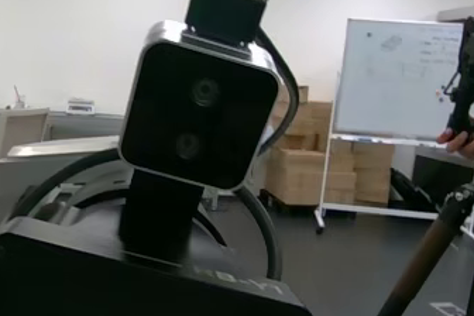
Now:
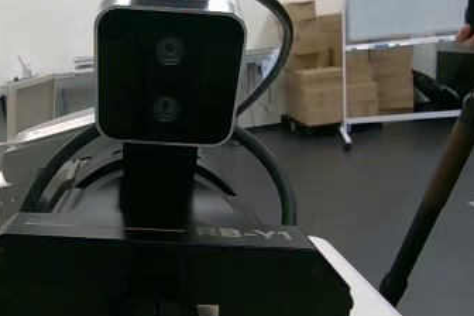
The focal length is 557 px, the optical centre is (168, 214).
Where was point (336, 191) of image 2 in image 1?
[303, 271]
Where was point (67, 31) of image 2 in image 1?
[67, 72]
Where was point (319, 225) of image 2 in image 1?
hidden
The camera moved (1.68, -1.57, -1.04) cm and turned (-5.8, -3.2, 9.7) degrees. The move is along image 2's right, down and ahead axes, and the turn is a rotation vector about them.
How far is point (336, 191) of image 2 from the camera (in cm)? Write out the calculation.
Same point in image 1: (303, 271)
Lens distortion: small
Without the rotation = (303, 271) rotated by (5.8, 3.2, -9.7) degrees = (339, 189)
Shift in x = 339 - 336 = 3 px, too small to triangulate
Estimated depth ≈ 375.6 cm
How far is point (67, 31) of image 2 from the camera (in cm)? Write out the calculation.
Same point in image 1: (67, 72)
Lens distortion: small
Without the rotation = (67, 72) rotated by (5.8, 3.2, -9.7) degrees = (69, 29)
Shift in x = 69 - 67 = 2 px, too small to triangulate
Estimated depth ≈ 497.4 cm
